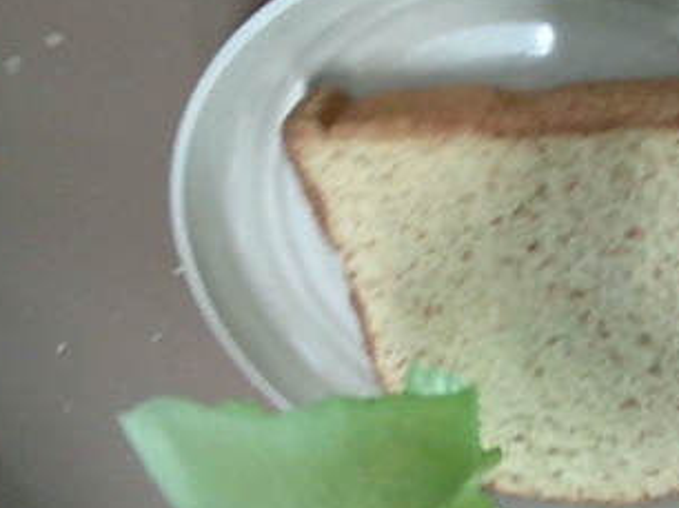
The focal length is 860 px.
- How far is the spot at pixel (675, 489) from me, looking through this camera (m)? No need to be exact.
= 0.25
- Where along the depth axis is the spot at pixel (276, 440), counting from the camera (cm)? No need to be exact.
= 14
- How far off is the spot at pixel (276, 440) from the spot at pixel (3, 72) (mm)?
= 171
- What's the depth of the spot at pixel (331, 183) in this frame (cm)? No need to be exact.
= 21
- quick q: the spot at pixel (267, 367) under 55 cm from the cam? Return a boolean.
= true
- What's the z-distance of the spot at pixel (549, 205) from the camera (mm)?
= 197
